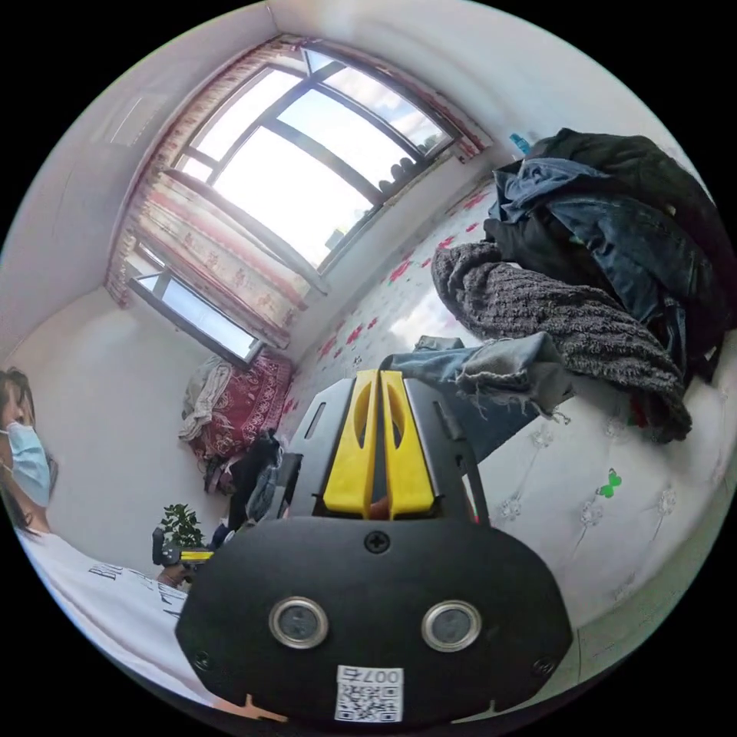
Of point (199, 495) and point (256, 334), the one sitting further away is point (256, 334).
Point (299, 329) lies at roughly 2.09 meters from the camera.
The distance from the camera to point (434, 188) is 1.41 meters.
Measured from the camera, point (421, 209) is 1.53 meters away.
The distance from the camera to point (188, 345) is 1.90 meters.
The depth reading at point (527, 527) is 0.23 meters.
